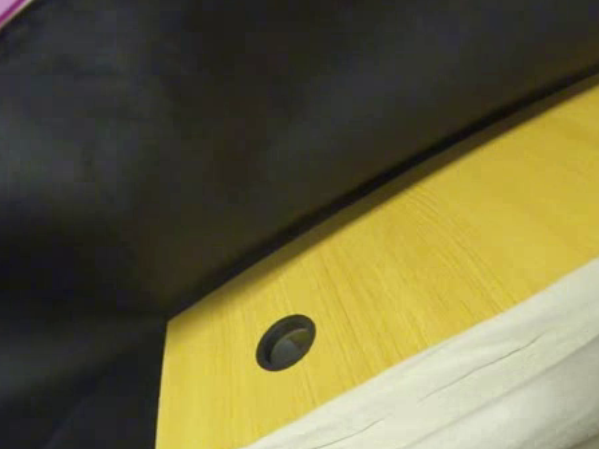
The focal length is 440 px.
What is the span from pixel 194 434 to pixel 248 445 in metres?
0.063

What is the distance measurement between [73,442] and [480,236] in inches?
18.60

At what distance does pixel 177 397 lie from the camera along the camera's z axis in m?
0.326

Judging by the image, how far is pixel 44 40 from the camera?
24.1cm

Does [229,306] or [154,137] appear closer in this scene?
[154,137]

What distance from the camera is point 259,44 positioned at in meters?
0.300

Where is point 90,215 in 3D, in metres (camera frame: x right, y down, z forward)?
(-0.167, -0.016, 0.320)

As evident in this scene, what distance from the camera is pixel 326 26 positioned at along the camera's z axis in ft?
1.009

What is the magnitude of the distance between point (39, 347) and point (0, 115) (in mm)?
254

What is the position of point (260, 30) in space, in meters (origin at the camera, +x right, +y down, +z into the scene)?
(-0.023, -0.170, 0.294)

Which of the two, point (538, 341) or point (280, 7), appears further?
point (280, 7)

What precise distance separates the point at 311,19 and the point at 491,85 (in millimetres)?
192

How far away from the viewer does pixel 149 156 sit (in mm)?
315

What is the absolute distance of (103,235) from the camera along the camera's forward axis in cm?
33.4

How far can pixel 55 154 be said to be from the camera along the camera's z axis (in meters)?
0.286

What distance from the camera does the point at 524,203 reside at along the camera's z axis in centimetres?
31.2

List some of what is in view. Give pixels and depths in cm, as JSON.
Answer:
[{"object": "black cloth wall", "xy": [32, 243], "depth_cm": 30.9}, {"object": "yellow wooden table", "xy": [460, 227], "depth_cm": 32.8}]

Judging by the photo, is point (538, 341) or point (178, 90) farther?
point (178, 90)
